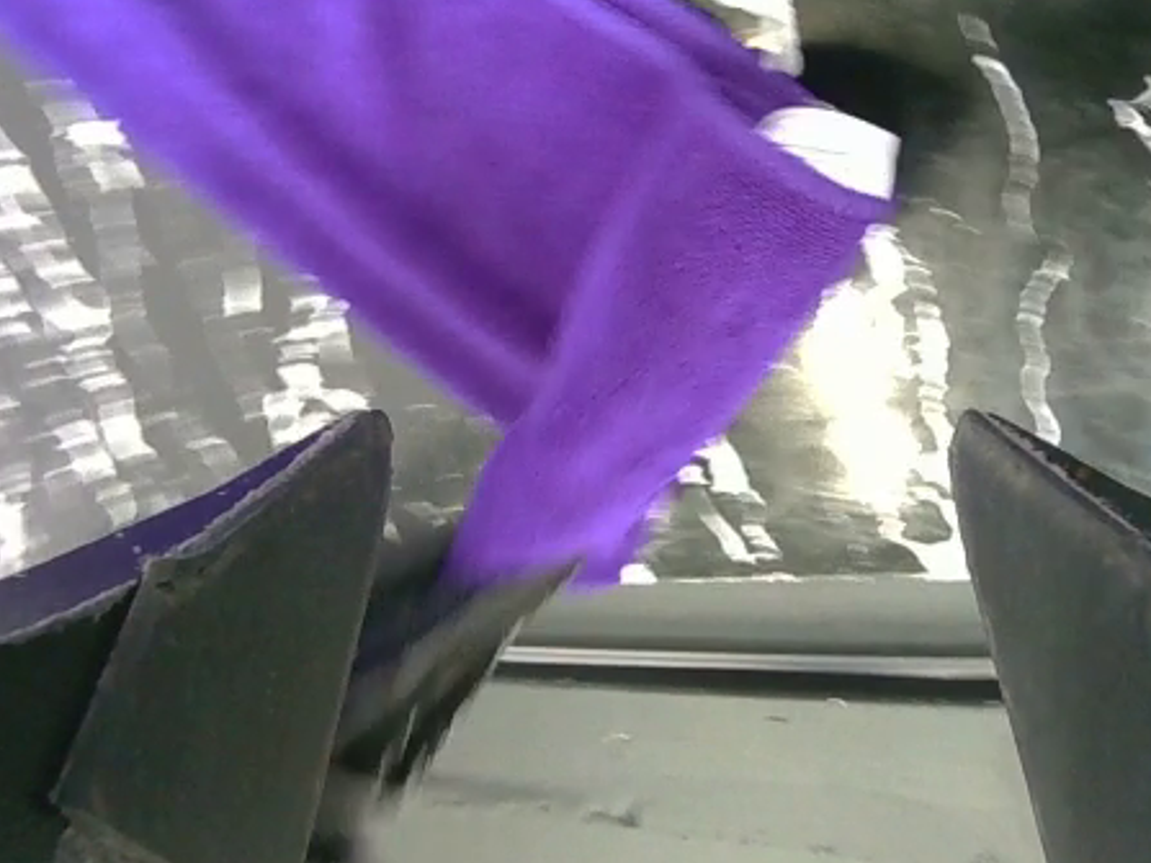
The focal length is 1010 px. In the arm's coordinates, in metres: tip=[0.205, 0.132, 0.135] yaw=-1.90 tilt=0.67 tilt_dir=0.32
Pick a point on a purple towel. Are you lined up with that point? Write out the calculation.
Purple towel: at (454, 114)
Going straight down, the gripper lands at: (851, 261)
Offset right in the image ≈ -0.131 m
Offset up in the image ≈ 0.020 m
Image right, in the arm's axes = (cos(yaw), sin(yaw)) = (cos(-1.90), sin(-1.90)) = (-0.323, -0.946)
Image up, in the arm's axes = (-sin(yaw), cos(yaw)) = (0.946, -0.323)
Move = offset right · image right + offset up · image up = -0.131 · (-0.323, -0.946) + 0.020 · (0.946, -0.323) = (0.061, 0.117) m
New position = tip + move = (0.205, 0.132) + (0.061, 0.117) = (0.266, 0.249) m
Length of the move = √(0.061² + 0.117²) = 0.132 m
Lined up (within 0.02 m)? 0.132 ≥ 0.02, so no
